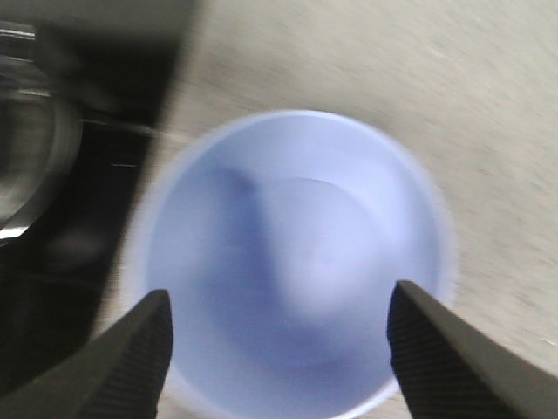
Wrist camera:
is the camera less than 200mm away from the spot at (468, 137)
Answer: no
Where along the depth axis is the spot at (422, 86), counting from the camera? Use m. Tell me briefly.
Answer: The estimated depth of the spot at (422, 86) from the camera is 0.293m.
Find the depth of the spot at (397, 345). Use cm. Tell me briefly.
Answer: In camera coordinates, the spot at (397, 345) has a depth of 10.9cm.
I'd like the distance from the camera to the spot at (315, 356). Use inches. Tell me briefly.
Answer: From the lens, the spot at (315, 356) is about 9.0in away.
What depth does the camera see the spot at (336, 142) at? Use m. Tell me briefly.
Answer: Relative to the camera, the spot at (336, 142) sits at a depth of 0.227m.
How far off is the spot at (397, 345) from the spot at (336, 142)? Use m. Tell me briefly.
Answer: The real-world distance between the spot at (336, 142) and the spot at (397, 345) is approximately 0.136m.
